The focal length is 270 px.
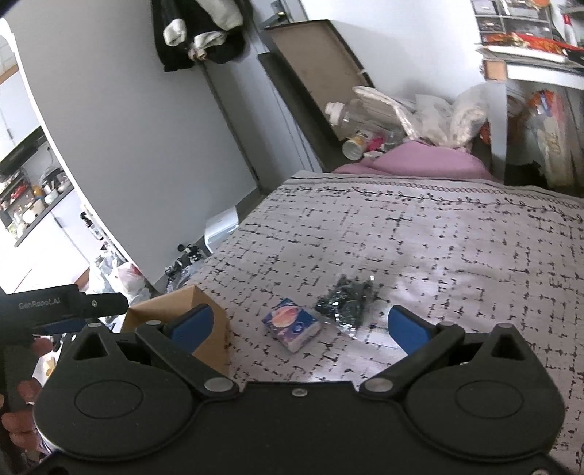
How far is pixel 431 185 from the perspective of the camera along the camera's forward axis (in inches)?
17.99

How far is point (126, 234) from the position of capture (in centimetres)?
119.1

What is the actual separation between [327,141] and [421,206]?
1.320ft

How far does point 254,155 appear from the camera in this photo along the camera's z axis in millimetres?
1598

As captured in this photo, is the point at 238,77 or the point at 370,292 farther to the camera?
the point at 238,77

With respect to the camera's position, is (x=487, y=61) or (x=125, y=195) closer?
(x=487, y=61)

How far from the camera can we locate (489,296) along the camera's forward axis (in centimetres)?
26.4

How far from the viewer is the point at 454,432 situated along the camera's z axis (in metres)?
0.036

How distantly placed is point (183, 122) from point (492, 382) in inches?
62.29

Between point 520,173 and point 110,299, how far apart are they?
1.029 m

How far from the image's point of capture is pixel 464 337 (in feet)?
0.245

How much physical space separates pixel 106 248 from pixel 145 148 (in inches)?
30.18

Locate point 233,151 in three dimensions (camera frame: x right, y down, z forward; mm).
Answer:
(-412, -555, 1588)

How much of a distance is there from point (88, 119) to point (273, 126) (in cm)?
96.3

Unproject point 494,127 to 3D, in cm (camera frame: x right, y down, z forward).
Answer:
(41.2, -24.0, 43.3)

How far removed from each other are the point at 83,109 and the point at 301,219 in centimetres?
121.5

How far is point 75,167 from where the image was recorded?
919 mm

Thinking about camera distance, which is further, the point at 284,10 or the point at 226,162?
the point at 226,162

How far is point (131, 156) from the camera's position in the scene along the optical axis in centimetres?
112.7

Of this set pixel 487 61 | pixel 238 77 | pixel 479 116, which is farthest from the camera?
pixel 238 77

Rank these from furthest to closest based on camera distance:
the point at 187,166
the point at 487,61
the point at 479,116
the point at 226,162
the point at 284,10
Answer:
the point at 226,162 > the point at 187,166 > the point at 284,10 > the point at 479,116 > the point at 487,61

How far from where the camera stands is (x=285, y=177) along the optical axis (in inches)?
62.00

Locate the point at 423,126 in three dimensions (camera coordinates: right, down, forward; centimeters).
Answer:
(30.8, -28.5, 59.0)
